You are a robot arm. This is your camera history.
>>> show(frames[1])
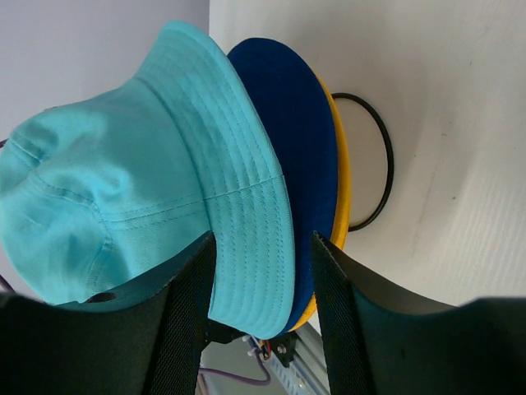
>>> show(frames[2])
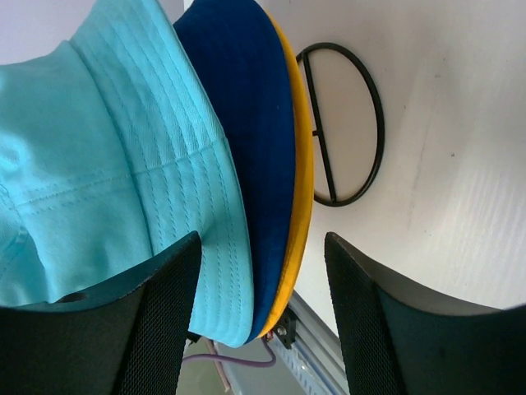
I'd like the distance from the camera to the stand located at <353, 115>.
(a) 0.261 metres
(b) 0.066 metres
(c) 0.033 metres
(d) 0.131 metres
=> a
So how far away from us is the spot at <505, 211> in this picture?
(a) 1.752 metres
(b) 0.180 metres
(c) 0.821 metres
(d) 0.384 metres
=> b
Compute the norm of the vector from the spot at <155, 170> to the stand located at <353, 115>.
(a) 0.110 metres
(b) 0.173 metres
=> b
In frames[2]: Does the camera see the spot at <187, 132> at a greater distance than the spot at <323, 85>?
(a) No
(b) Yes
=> a
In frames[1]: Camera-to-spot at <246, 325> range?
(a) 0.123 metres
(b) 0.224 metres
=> b
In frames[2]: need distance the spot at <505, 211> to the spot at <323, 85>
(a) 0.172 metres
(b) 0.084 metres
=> a
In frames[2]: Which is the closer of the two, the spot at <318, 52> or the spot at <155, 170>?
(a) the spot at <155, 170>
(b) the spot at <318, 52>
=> a
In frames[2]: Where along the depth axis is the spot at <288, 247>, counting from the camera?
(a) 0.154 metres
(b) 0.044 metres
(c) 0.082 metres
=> a
